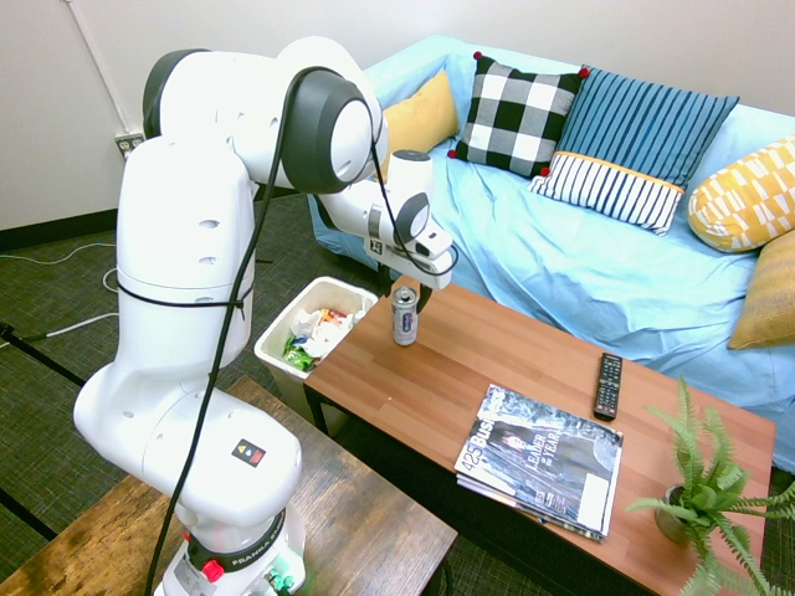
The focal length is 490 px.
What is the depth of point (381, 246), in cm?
100.3
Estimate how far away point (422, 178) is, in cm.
83.7
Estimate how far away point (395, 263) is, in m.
1.002
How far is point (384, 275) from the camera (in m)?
1.057
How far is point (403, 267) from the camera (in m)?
0.993
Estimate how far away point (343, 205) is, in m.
0.815
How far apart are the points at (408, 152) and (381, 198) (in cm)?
11.1
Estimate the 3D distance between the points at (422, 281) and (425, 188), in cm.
20.2
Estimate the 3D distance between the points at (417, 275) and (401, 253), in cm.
5.3
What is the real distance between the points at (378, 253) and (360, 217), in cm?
21.7
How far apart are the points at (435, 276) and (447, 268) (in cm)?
2.8
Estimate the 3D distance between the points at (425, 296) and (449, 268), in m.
0.094
